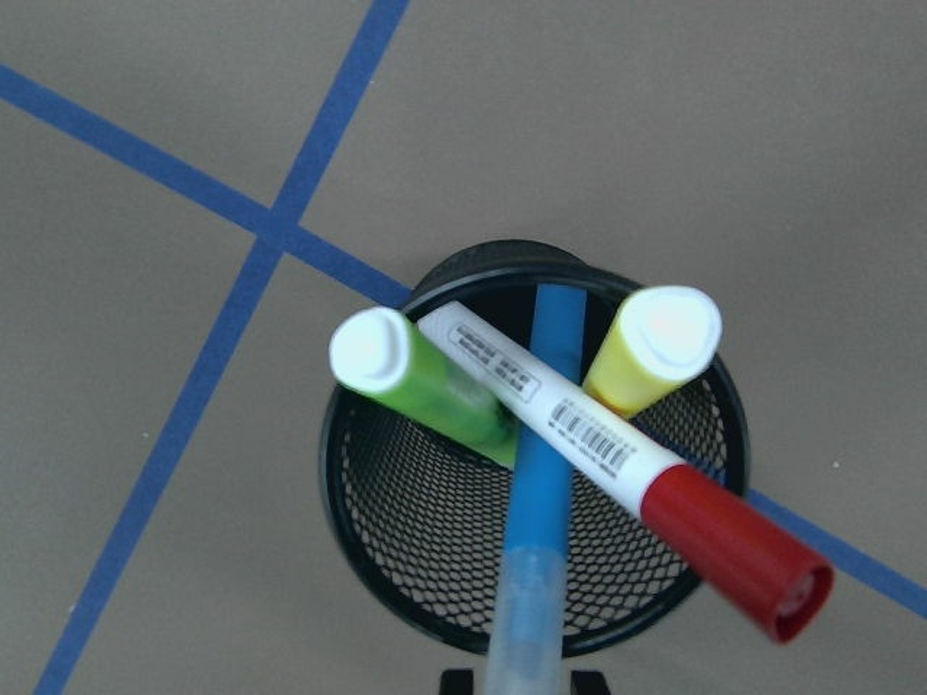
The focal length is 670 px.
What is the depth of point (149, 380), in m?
0.235
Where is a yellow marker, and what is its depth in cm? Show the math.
Location: (664, 333)
Edges: (609, 327), (700, 373)
Apparent size = √((700 − 609)² + (373 − 327)²) = 102 px
True size ≈ 1.6 cm
Depth = focal length × true size / apparent size = 670 × 1.6 / 102 = 10.5 cm
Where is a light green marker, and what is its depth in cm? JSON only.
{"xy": [381, 358], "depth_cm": 10.9}
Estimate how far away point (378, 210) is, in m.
0.219
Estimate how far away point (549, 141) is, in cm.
21.3
